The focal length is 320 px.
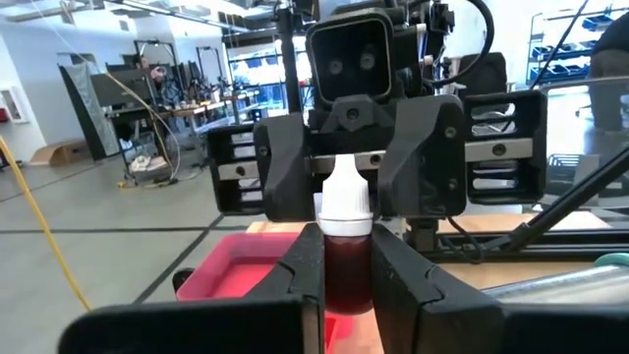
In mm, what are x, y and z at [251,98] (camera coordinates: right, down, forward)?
(-1082, -1336, 5208)

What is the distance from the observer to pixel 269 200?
4.35 inches

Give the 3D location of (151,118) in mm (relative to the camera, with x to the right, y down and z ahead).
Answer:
(-2307, -864, 4413)

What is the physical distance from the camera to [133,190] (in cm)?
399.1

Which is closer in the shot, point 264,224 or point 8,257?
point 264,224

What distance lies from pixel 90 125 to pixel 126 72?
1295 mm

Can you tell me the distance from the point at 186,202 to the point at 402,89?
349.2 cm

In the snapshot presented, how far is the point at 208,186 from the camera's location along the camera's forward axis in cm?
377.3

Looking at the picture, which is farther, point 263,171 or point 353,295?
point 263,171

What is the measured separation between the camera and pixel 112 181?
448.0 centimetres

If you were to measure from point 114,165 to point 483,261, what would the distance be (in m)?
5.917

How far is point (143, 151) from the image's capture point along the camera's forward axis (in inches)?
181.32

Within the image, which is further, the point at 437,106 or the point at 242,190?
the point at 242,190

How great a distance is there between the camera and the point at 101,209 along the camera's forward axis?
342.5cm

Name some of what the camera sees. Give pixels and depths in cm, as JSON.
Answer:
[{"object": "tiny dropper bottle", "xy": [346, 245], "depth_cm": 9.3}]

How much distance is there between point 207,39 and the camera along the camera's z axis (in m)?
5.338

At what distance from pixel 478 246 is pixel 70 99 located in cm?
659.9

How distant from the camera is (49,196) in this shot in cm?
414.2
